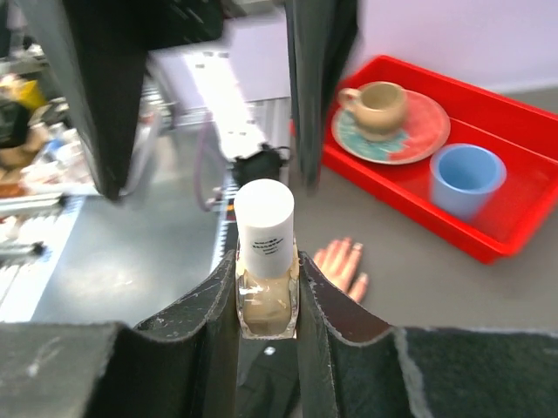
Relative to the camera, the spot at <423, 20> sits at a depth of 68.8 cm.
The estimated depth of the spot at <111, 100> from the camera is 12.4 cm.
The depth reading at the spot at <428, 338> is 3.4 cm.
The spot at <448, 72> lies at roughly 78.0 cm from the camera.
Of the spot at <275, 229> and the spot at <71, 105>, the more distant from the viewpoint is the spot at <71, 105>.
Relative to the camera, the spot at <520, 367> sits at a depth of 3.2 cm.
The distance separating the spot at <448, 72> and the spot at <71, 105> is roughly 86.1 cm.
